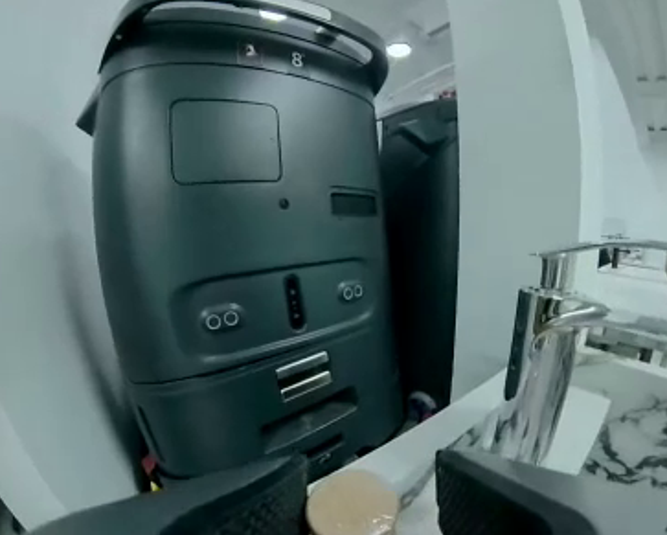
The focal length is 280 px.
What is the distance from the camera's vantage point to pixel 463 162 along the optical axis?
0.54 m

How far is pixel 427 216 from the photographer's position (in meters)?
0.77

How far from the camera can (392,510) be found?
2.87 inches

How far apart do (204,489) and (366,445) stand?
0.62m

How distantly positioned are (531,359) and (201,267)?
404 mm

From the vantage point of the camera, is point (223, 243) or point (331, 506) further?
point (223, 243)

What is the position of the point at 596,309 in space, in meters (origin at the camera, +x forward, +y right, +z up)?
(0.115, 0.145, -0.017)

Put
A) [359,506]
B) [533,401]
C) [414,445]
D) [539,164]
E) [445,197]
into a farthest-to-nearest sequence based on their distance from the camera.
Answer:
[445,197] → [539,164] → [414,445] → [533,401] → [359,506]

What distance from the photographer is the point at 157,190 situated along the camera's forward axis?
0.36 m

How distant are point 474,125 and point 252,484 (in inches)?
25.14

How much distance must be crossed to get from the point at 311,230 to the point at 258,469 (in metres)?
0.42

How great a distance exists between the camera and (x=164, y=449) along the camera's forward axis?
1.233 ft

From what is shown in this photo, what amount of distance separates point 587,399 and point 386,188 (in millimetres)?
787

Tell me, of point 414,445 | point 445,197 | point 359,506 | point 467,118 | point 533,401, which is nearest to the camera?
point 359,506

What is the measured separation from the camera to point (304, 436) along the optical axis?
47.8cm

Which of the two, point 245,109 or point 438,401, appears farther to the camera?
point 438,401

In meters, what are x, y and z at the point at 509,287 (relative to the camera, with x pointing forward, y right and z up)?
(0.466, 0.333, -0.028)

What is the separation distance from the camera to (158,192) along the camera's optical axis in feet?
1.19

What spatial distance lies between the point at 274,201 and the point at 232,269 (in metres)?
0.12

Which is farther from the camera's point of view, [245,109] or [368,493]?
[245,109]

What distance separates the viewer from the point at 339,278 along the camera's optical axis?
0.51m

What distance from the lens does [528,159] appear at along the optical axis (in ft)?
1.37

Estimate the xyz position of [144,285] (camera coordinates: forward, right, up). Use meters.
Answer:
(0.365, -0.269, -0.017)
